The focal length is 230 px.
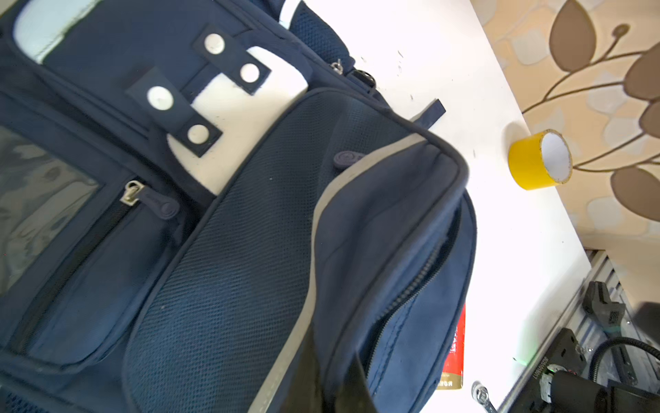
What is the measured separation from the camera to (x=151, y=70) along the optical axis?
157mm

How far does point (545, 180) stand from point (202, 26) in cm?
50.4

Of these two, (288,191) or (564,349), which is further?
(564,349)

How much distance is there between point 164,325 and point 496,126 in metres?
0.52

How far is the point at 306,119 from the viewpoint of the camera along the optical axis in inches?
6.43

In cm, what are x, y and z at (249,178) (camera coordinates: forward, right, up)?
(15.0, -5.2, 1.7)

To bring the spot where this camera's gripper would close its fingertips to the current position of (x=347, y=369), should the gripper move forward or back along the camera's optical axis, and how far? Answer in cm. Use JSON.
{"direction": "back", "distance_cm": 2.5}

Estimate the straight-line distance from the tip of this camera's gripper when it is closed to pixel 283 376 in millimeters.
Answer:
29

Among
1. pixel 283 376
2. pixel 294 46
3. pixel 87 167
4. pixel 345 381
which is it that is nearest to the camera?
pixel 345 381

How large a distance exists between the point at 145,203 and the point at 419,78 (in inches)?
15.26

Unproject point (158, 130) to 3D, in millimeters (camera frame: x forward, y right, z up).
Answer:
(155, -116, 47)

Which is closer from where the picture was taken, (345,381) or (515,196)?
(345,381)

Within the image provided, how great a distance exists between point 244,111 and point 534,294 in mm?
506

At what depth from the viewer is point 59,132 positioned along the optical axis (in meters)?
0.14

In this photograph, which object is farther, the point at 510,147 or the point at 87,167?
the point at 510,147

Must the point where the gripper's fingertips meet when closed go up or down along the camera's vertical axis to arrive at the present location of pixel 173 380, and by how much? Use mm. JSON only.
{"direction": "down", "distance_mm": 34}

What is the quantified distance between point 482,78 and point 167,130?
499mm

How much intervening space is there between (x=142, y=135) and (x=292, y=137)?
0.10 metres

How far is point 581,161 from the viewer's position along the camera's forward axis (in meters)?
0.46

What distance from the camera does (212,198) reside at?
6.06 inches

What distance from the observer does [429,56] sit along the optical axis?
38.0 cm

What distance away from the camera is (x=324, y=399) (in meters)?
0.06

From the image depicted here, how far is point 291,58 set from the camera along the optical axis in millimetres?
189

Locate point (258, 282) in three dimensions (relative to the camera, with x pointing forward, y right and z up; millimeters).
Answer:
(130, -40, -41)

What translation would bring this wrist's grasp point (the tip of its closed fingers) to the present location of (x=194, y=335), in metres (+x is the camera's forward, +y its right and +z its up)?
(0.028, -0.073, -0.014)

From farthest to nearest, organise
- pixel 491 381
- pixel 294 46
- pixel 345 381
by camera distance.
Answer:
pixel 491 381 > pixel 294 46 > pixel 345 381

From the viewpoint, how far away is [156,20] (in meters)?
0.17
